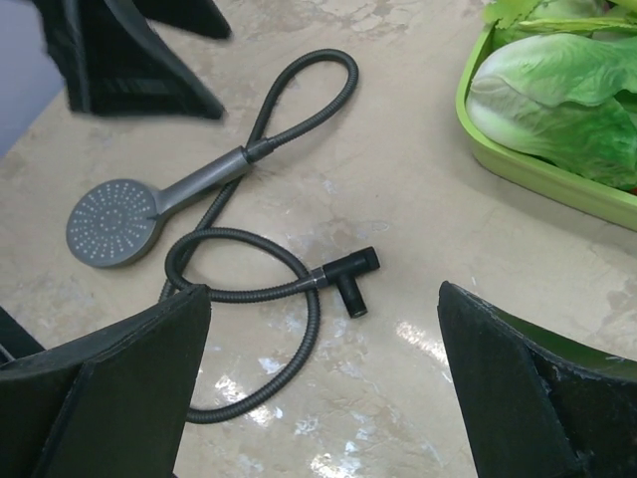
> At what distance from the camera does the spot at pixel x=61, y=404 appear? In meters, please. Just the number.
0.066
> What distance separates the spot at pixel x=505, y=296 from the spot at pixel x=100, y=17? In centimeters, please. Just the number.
38.2
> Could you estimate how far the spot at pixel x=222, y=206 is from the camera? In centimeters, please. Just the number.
47.8
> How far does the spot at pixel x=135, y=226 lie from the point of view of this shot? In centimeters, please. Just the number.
46.8
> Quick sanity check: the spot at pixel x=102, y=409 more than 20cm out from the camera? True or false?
false
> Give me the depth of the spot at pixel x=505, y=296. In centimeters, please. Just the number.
38.5
